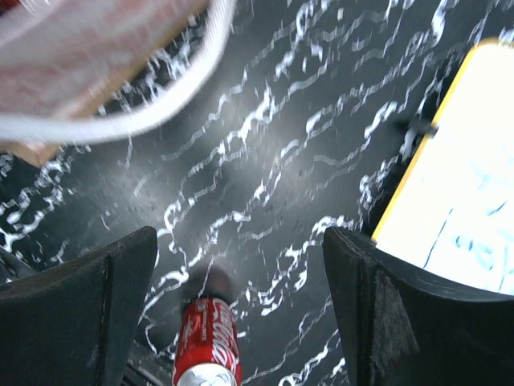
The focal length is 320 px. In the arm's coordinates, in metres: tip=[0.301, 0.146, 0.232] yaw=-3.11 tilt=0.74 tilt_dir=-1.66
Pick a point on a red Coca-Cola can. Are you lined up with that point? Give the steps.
Red Coca-Cola can: pixel (207, 351)
Where the gripper would land if lowered straight down: (223, 183)
Offset right in the picture ≈ -0.020 m
Offset up in the picture ≈ -0.143 m
Picture right, in the arm's axes = (cos(yaw), sin(yaw)) = (cos(-3.11), sin(-3.11)) = (-1.000, -0.032)
Picture up, in the arm's axes = (-sin(yaw), cos(yaw)) = (0.032, -1.000)
Move = offset right × picture right + offset up × picture up = -0.020 × (-1.000, -0.032) + (-0.143) × (0.032, -1.000) = (0.015, 0.144) m
Target = tip + move = (0.301, 0.146) + (0.015, 0.144) = (0.316, 0.290) m
Length of the move = √(0.015² + 0.144²) = 0.145 m
Lined up (within 0.02 m)? 0.145 ≥ 0.02, so no
